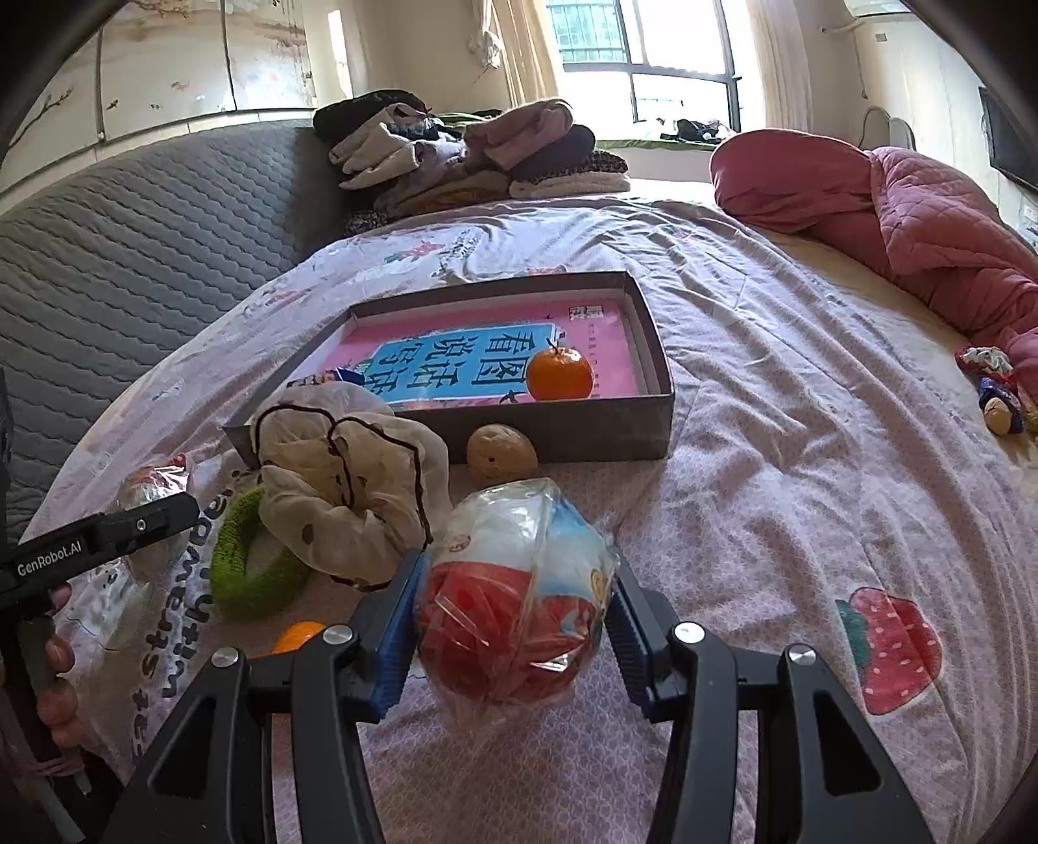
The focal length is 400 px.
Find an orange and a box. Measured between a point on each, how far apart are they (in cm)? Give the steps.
Orange: pixel (556, 373), depth ≈ 21.7 cm
Box: pixel (621, 426), depth ≈ 18.9 cm
Gap in the image plane ≈ 4.2 cm
Depth gap = 21.7 − 18.9 = 2.8 cm
Straight-line distance = √(gap in the image plane² + depth gap²) = √(4.2² + 2.8²) = 5.0 cm
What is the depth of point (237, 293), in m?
0.77
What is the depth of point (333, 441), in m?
0.17
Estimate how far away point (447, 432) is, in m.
0.21
